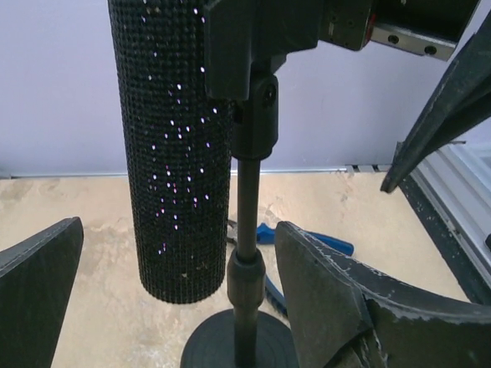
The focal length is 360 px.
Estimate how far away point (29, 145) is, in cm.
61.2
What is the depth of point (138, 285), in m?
0.389
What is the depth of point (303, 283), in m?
0.111
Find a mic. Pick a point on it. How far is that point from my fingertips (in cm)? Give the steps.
Where the fingertips would meet: at (177, 228), depth ≈ 14.8 cm
Mic: at (176, 121), depth ≈ 11.4 cm
Ahead = object depth - fingertip depth = 11.4 - 14.8 = -3.4 cm
Right of the fingertips ≈ 0.2 cm
Down from the fingertips ≈ -3.9 cm
Distance = √(ahead² + right² + down²) = √((-3.4)² + 0.2² + (-3.9)²) = 5.2 cm
